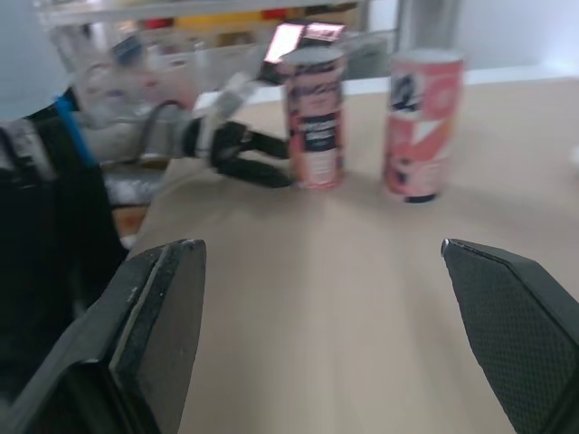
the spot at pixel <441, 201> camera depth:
15.2 inches
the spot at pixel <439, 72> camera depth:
12.4 inches
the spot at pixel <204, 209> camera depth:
15.8 inches
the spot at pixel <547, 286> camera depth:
2.7 inches
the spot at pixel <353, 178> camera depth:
17.0 inches
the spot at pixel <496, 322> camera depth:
3.0 inches
